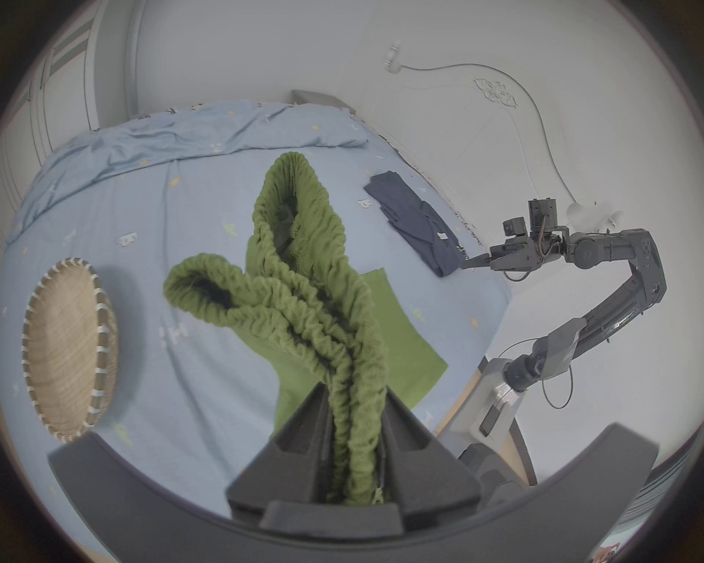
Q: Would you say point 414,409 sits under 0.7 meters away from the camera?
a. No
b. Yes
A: b
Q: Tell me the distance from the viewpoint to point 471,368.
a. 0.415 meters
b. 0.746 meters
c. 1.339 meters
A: a
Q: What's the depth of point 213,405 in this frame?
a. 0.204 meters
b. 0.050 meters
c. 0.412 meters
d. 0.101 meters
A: a
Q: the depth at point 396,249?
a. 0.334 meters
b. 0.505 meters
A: b
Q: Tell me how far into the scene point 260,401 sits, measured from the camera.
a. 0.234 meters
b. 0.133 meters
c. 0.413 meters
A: a
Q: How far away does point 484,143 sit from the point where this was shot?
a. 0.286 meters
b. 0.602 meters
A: b
